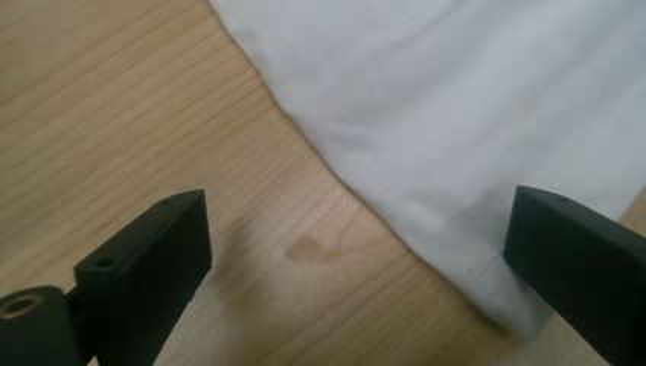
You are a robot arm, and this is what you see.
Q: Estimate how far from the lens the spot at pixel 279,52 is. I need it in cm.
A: 13.2 centimetres
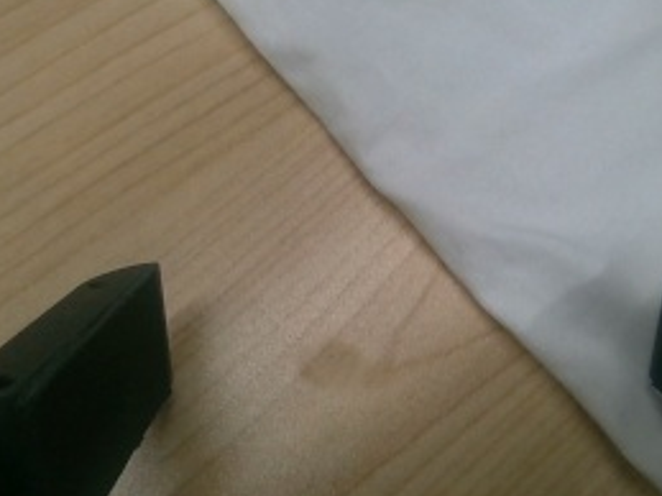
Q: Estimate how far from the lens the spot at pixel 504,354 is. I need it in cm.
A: 10.3 centimetres
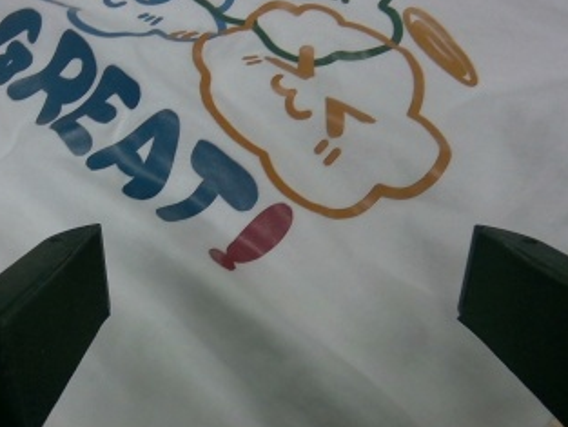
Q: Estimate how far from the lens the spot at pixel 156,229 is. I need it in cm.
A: 12.6 centimetres
